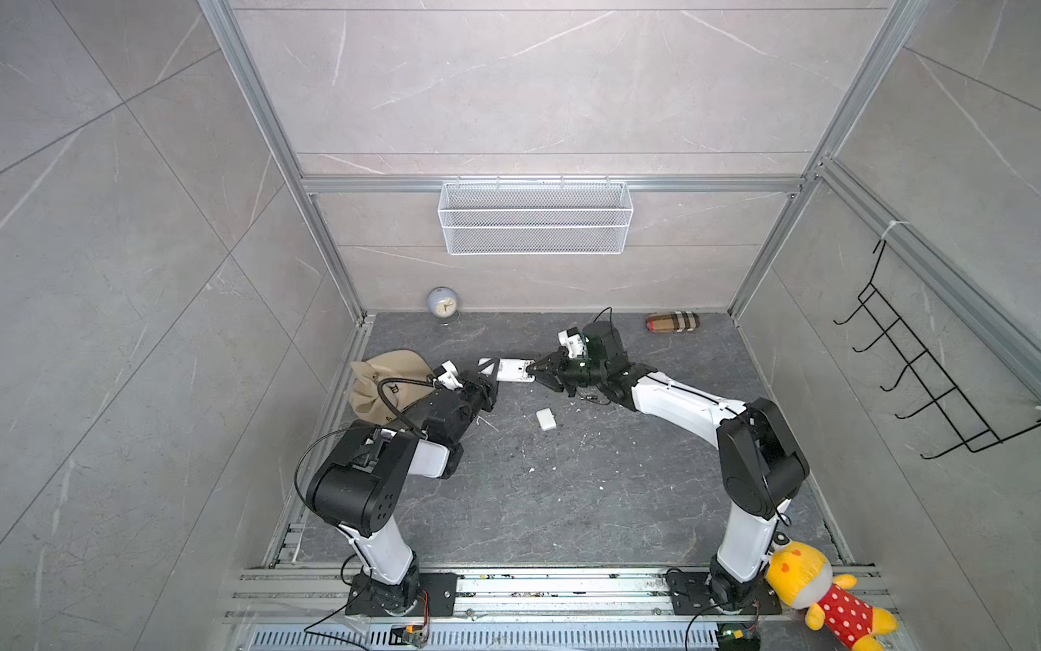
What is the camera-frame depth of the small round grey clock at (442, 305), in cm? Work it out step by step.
Opposite edges: (442, 285), (442, 325)
Real size ≈ 12.4 cm
Size in the image = 325 − 285 = 40 px
Focal length ≈ 400 px
Distance from the camera = focal length × real size / size in the image = 400 × 12.4 / 40 = 124.0 cm
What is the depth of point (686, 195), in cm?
98.0
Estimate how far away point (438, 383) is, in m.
0.84
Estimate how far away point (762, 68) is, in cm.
77.2
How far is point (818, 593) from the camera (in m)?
0.70
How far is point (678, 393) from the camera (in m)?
0.61
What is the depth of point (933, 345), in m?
0.68
